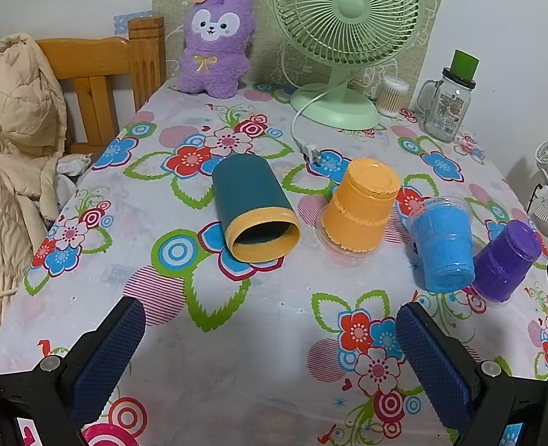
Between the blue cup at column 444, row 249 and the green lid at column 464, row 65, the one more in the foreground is the blue cup.
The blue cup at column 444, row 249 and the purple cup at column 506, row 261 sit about 7.7 cm from each other.
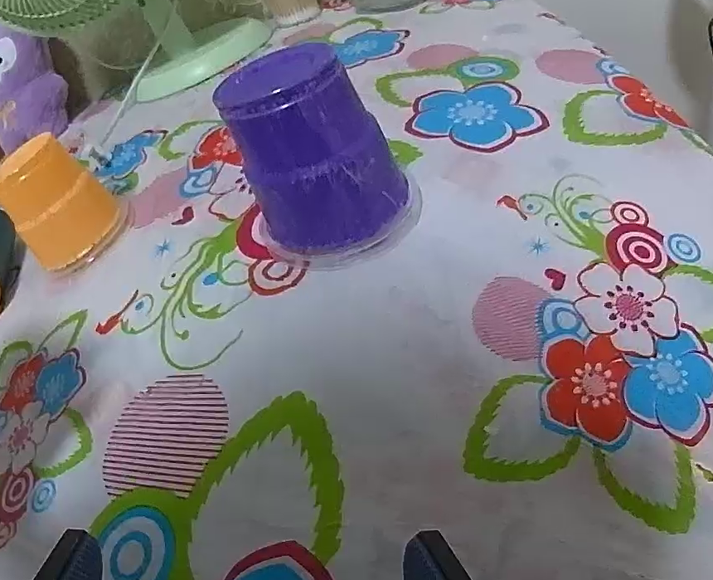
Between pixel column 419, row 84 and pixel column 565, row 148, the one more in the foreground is pixel column 565, row 148.
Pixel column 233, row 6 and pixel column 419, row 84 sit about 38.9 cm from each other.
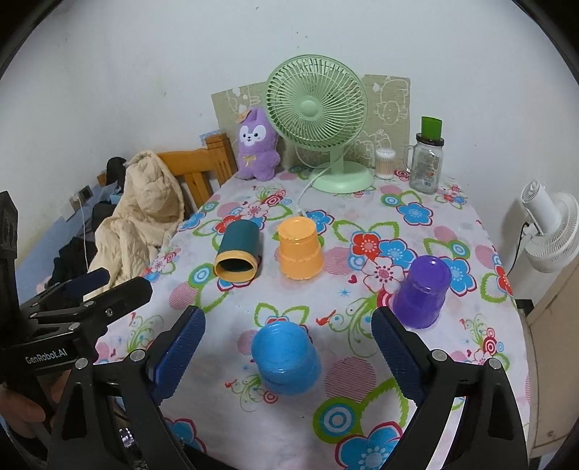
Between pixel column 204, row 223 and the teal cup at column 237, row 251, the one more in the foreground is the teal cup at column 237, row 251.
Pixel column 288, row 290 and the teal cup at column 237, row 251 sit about 9.5 cm from each other.
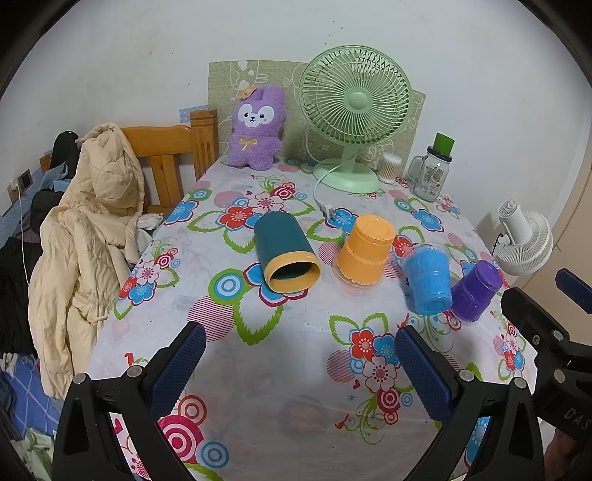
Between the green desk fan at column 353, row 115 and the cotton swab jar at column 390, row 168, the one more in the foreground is the green desk fan.
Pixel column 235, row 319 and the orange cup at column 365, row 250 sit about 17.1 cm from each other.
